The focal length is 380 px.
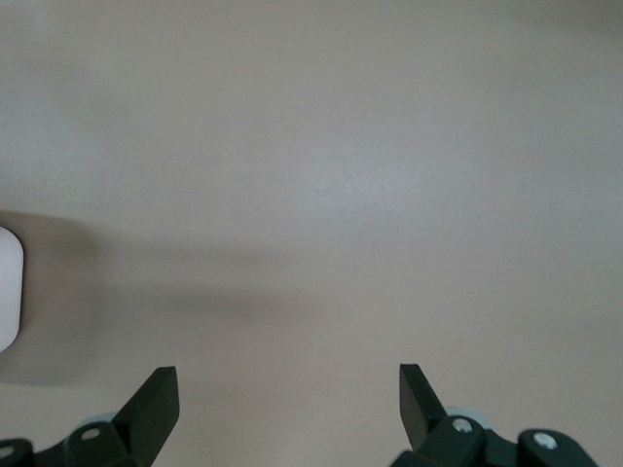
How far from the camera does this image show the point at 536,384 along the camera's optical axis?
612 millimetres

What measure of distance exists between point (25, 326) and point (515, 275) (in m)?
0.77

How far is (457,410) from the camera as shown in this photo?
2.001 feet

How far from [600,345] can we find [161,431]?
2.354 feet

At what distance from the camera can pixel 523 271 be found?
0.60m

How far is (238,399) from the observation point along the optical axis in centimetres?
59.7

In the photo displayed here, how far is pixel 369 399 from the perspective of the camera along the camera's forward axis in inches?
23.81

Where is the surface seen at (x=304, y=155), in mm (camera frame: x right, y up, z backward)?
(-15, 122, -575)

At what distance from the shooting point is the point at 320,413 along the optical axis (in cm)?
60.4

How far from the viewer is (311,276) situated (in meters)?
0.59

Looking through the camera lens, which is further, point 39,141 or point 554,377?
point 554,377

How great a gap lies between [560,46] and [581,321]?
43.8cm

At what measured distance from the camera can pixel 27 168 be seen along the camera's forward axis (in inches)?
22.02

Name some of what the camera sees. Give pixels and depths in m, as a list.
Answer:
- box (8, 288): 0.525 m

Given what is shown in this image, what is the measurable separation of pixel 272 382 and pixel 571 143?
23.86 inches

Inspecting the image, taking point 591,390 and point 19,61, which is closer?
point 19,61

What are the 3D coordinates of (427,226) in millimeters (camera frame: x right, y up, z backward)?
(178, 14, -589)
